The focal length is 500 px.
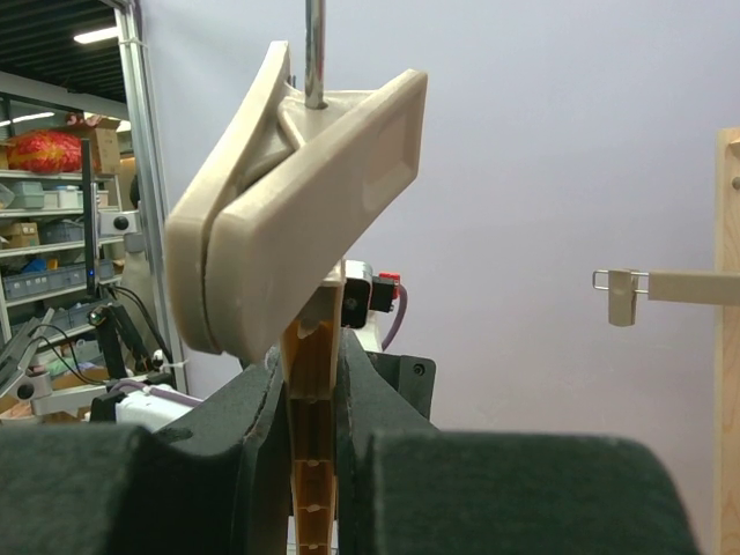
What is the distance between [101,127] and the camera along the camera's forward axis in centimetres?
436.9

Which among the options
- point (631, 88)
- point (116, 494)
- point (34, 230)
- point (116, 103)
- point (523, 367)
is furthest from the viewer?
point (116, 103)

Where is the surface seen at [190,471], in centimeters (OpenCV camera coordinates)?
(-1.6, 1.8, 4.4)

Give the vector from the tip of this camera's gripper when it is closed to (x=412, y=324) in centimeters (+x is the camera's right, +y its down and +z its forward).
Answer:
(7.6, 5.0, 58.9)

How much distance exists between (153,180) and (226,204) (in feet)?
2.597

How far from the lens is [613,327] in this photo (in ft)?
2.232

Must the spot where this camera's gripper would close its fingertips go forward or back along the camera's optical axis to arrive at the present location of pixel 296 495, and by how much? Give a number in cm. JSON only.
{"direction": "back", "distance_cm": 3.6}

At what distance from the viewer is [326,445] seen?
109mm

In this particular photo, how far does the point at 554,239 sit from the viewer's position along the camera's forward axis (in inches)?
26.70

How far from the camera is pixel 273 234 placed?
0.073m

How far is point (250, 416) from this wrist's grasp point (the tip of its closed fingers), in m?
0.069

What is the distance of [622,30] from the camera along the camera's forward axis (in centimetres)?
62.4

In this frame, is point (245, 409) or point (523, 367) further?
point (523, 367)

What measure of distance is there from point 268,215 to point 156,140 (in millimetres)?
811

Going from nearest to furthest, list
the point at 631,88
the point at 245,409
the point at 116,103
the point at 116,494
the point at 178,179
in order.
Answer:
the point at 116,494 < the point at 245,409 < the point at 631,88 < the point at 178,179 < the point at 116,103

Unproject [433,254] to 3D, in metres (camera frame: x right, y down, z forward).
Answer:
(0.088, -0.032, 0.716)

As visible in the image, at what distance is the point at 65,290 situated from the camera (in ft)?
13.415

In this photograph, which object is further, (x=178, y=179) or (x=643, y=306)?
(x=178, y=179)

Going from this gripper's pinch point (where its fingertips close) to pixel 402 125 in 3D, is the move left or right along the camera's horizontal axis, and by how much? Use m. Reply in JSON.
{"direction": "right", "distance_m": 0.023}

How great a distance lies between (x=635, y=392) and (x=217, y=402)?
2.372ft

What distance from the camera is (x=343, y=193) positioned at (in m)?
0.092

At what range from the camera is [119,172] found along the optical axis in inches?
157.21

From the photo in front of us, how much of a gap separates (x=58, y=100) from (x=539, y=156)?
490.4 cm

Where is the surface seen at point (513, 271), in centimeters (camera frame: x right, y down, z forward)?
(19.6, -0.9, 69.6)

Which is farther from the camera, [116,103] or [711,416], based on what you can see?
[116,103]

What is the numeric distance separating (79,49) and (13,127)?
947 mm

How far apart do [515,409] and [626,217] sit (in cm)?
30.0
